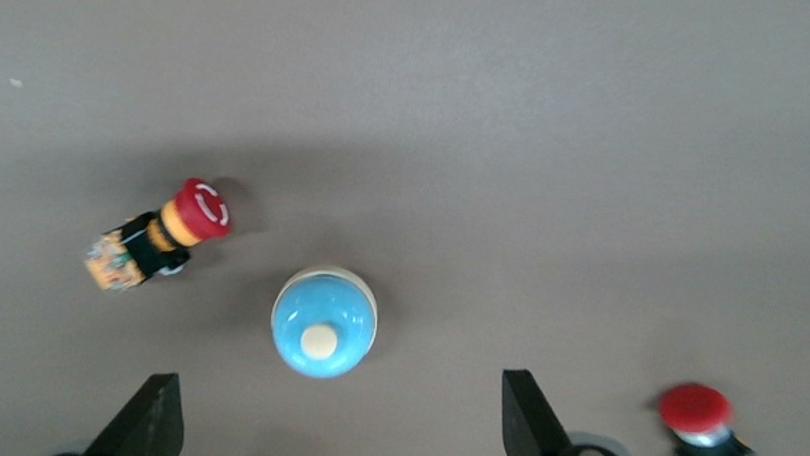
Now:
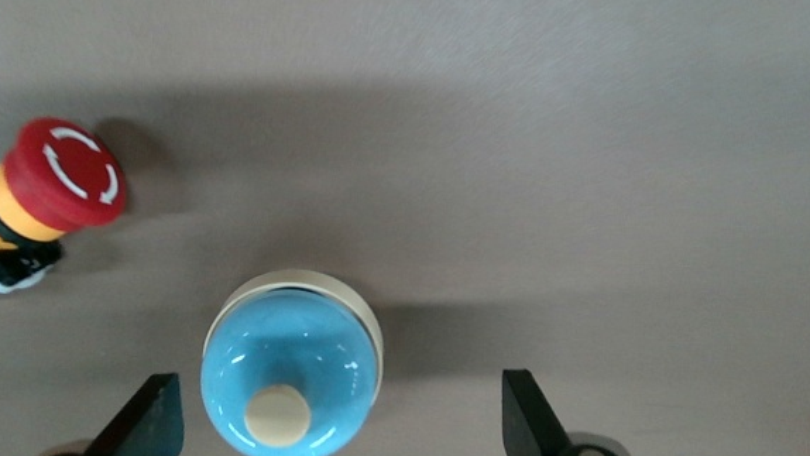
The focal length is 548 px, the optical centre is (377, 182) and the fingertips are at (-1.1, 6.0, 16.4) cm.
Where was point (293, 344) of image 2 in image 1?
[326, 306]
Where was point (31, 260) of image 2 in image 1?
[179, 257]
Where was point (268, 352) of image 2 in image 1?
[312, 309]
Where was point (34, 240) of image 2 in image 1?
[183, 246]
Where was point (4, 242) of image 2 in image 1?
[169, 246]
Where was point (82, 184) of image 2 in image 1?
[214, 213]
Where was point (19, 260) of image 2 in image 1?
[173, 257]
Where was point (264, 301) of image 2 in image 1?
[309, 282]
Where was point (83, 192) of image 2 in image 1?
[214, 218]
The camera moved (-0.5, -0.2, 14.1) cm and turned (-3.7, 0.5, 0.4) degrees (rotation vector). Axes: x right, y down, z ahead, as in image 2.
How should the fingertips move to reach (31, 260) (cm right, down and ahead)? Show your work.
Match in image 1: (179, 257)
Lens distortion: small
Without the rotation = (179, 257) rotated by (3.7, -0.5, -0.4) degrees = (175, 223)
Disparity in x = 175 - 31 = 144 px
Pixels from centre = 175 - 377 = -202 px
Depth = (focal length * move right - pixels from centre * move ahead) / disparity = (548 * (-0.5) - (-202) * 14.1) / 144 = (-274 - (-2848.2)) / 144 = 2574.2 / 144 = 17.9 cm
Right of the camera = (x - centre x) * depth / focal length = (31 - 377) * 17.9 / 548 = -11.3 cm
Down from the camera = (y - centre y) * depth / focal length = (260 - 182) * 17.9 / 548 = 2.5 cm
From the fingertips = (right, down, depth) - fingertips = (-11.3, 2.5, 17.9) - (-1.1, 6.0, 16.4) = (-10.2, -3.5, 1.5) cm
Between the fingers? no
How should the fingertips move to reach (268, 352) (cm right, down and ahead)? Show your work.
Match in image 1: (312, 309)
Lens distortion: small
Without the rotation = (312, 309) rotated by (3.7, -0.5, -0.4) degrees = (309, 273)
Disparity in y = 273 - 352 = -79 px
Pixels from centre = 273 - 182 = 91 px
Depth = (focal length * move down - pixels from centre * move ahead) / disparity = (548 * (-0.2) - 91 * 14.1) / (-79) = (-109.6 - 1283.1) / (-79) = -1392.7 / (-79) = 17.6 cm
Right of the camera = (x - centre x) * depth / focal length = (268 - 377) * 17.6 / 548 = -3.5 cm
Down from the camera = (y - centre y) * depth / focal length = (352 - 182) * 17.6 / 548 = 5.5 cm
From the fingertips = (right, down, depth) - fingertips = (-3.5, 5.5, 17.6) - (-1.1, 6.0, 16.4) = (-2.4, -0.5, 1.2) cm
Between the fingers? maybe
